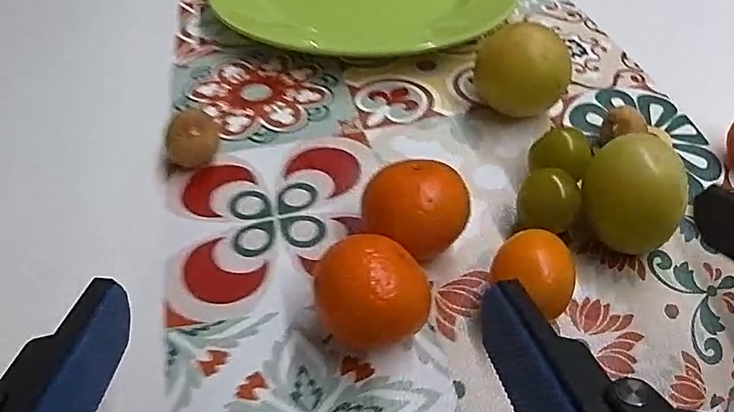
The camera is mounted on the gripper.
Input: Which horizontal direction should the small round orange tangerine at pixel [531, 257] be moved so that it is in the centre of the image, not off to one side?
A) left
B) right
Output: A
Input: Is the orange fruit at pixel [369, 284] too wide relative to a 25 mm gripper opening?
A) Yes
B) No
Output: A
Input: To put the orange fruit at pixel [369, 284] where the small round orange tangerine is, should it go right or left in the photo?
A) left
B) right
Output: B
